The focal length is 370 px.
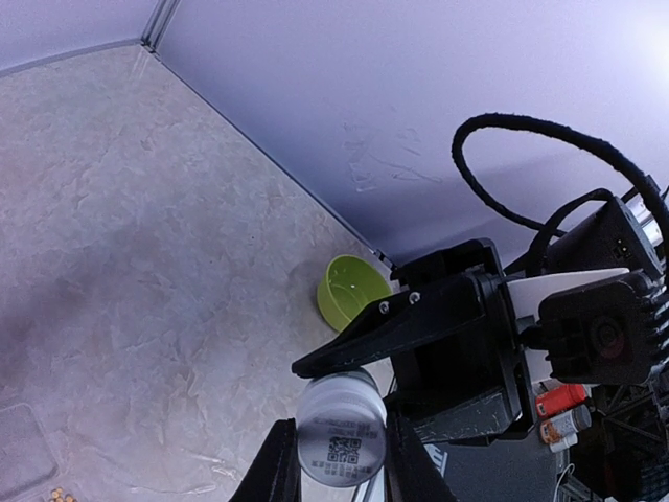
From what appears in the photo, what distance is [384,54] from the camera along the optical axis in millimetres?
530

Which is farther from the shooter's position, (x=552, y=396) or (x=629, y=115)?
(x=552, y=396)

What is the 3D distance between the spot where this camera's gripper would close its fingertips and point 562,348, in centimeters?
8.5

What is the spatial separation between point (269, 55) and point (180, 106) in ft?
0.60

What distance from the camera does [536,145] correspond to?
0.52 metres

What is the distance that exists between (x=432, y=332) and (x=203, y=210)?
1.256ft

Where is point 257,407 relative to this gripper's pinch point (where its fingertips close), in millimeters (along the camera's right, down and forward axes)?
(-80, 107, 252)

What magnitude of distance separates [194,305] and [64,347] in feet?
0.48

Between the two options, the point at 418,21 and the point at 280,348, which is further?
the point at 418,21

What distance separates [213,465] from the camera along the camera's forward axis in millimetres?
283

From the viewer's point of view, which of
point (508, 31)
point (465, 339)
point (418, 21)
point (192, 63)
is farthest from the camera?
point (192, 63)

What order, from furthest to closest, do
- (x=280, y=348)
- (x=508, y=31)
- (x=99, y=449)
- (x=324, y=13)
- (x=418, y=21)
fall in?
(x=324, y=13), (x=418, y=21), (x=508, y=31), (x=280, y=348), (x=99, y=449)

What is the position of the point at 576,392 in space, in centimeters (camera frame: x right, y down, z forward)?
(50.5, 29.6, 62.3)

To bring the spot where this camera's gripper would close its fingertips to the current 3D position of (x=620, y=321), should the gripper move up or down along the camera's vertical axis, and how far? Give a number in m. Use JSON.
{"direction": "up", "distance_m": 0.029}

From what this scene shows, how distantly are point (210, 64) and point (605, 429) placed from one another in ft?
12.39

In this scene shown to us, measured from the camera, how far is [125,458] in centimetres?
23.9

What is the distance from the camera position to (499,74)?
19.06 inches

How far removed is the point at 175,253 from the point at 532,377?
365 millimetres

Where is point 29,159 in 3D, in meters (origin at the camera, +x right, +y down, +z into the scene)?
(-0.353, -0.106, 0.315)

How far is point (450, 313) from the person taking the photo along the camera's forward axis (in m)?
0.14

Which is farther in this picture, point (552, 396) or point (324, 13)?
point (552, 396)

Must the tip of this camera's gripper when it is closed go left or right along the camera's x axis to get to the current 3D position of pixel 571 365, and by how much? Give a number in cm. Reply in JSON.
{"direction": "right", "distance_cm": 8.4}

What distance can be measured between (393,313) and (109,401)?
0.855 feet

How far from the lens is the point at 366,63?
546mm

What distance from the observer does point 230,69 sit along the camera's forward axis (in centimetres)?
62.4

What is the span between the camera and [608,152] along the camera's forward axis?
4.26 inches

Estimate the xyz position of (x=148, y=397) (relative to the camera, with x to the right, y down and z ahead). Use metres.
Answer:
(-0.166, 0.130, 0.283)
